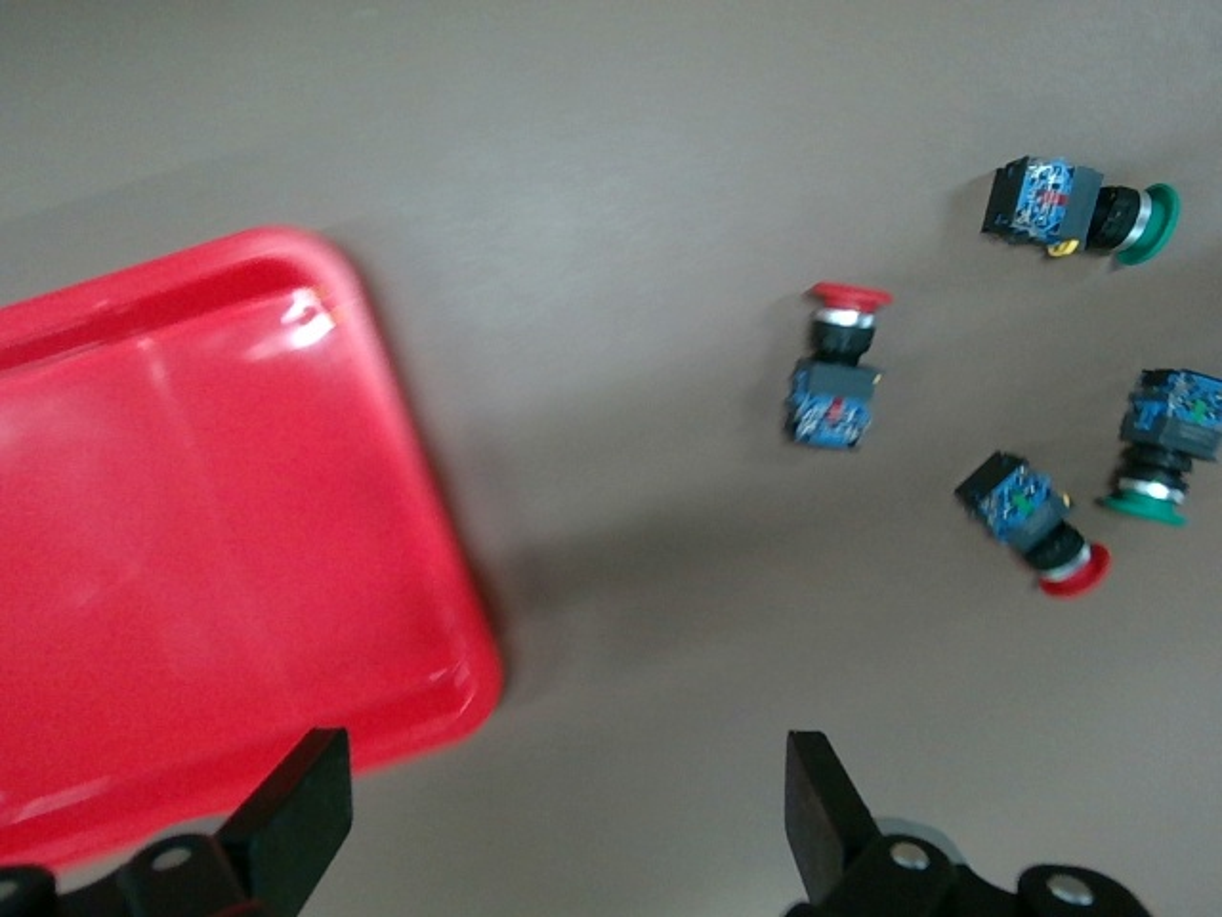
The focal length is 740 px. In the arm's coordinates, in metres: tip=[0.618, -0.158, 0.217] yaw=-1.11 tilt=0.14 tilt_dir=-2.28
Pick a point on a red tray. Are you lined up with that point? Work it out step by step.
Red tray: at (193, 518)
Spot straight below the gripper: (573, 495)
Offset right in the image ~ -0.192 m
Offset up in the image ~ -0.005 m
Image right, in the arm's axes = (cos(yaw), sin(yaw)) = (cos(-1.11), sin(-1.11)) = (0.445, -0.896)
Image up, in the arm's axes = (-sin(yaw), cos(yaw)) = (0.896, 0.445)
Move = offset right * image right + offset up * image up = -0.192 * (0.445, -0.896) + (-0.005) * (0.896, 0.445) = (-0.090, 0.170) m
New position = tip + move = (0.618, -0.158) + (-0.090, 0.170) = (0.528, 0.012) m
Distance to move = sqrt((-0.090)**2 + 0.170**2) = 0.192 m
Lined up (within 0.02 m)? 0.192 >= 0.02, so no
